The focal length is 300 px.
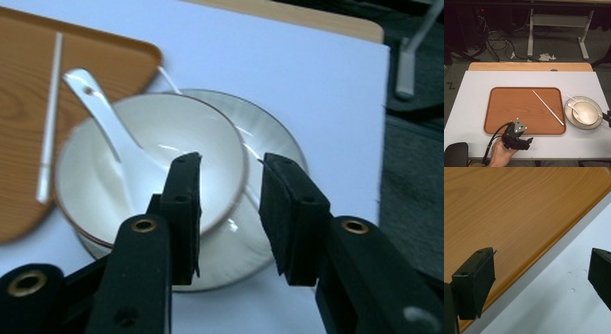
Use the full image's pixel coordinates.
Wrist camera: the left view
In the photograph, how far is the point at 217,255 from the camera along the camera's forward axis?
0.20 m

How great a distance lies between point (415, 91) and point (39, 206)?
1567 millimetres

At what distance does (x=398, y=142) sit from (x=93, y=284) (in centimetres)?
132.8

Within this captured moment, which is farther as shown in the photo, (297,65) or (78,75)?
(297,65)

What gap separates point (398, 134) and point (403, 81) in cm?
30.5

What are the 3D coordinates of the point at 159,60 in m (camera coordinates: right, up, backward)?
(-0.072, 0.121, -0.339)

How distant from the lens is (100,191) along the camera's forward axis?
20.4 centimetres

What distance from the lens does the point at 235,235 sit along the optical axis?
0.21 metres

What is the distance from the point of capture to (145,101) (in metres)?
0.21

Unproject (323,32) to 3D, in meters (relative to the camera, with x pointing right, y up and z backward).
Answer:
(0.133, 0.176, -0.402)

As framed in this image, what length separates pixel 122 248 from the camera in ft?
0.21

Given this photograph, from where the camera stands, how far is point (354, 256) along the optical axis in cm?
6.3

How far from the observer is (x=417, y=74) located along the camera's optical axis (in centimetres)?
145.1

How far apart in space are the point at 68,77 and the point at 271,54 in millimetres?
249

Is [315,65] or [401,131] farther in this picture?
[401,131]

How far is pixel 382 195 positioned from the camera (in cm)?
104.5

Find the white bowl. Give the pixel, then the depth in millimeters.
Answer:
(188,127), 223 millimeters

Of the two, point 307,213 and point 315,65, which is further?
point 315,65
